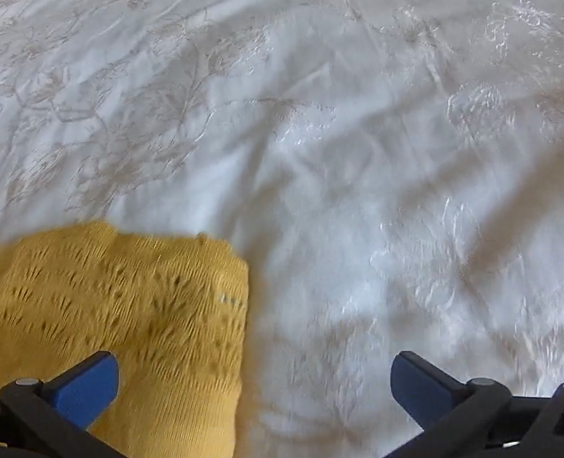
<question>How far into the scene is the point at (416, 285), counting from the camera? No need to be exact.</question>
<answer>About 19 cm</answer>
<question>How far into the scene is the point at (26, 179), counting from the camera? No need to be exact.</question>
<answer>About 26 cm</answer>
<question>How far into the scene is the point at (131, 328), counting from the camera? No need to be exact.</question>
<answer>About 17 cm</answer>
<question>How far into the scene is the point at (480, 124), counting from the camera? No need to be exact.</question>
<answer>About 24 cm</answer>
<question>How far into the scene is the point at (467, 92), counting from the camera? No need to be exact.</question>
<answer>About 26 cm</answer>
